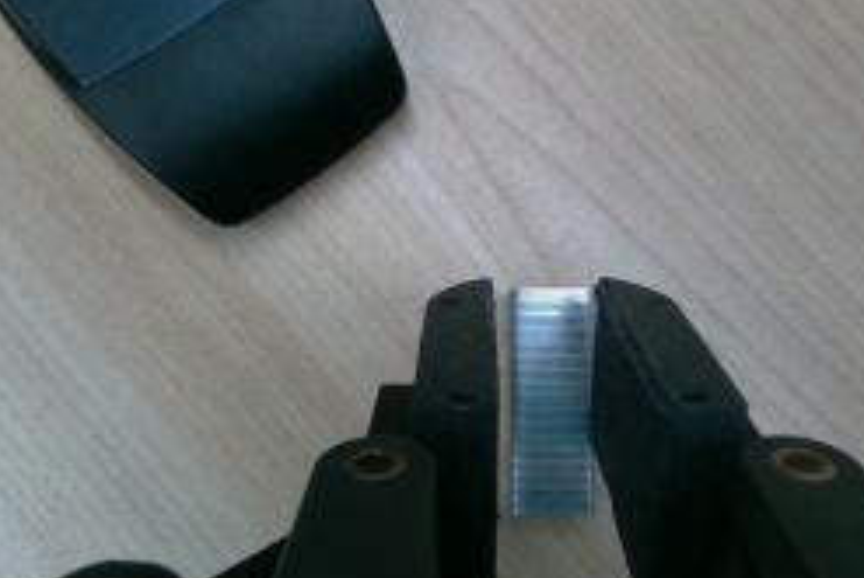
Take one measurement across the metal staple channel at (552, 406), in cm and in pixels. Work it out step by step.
Actual size ~ 3.2 cm
Edge pixels: (552, 289), (552, 513)
Apparent size = 513 - 289 = 224 px
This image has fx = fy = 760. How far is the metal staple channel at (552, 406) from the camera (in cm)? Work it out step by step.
Depth = focal length * actual size / apparent size = 760 * 3.2 / 224 = 10.9 cm
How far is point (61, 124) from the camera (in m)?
0.13
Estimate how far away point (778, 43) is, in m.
0.13
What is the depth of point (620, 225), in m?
0.13
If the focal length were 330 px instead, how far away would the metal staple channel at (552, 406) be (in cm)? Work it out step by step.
Depth = focal length * actual size / apparent size = 330 * 3.2 / 224 = 4.7 cm
